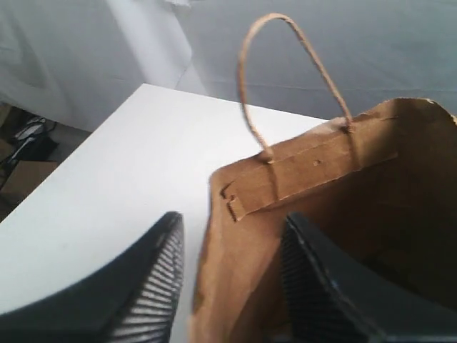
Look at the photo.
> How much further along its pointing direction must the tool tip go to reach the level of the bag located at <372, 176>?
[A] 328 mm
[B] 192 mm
B
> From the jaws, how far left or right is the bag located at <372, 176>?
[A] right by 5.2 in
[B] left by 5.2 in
A
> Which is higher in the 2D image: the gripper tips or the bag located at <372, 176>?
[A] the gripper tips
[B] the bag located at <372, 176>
B
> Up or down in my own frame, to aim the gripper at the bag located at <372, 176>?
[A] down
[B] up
A
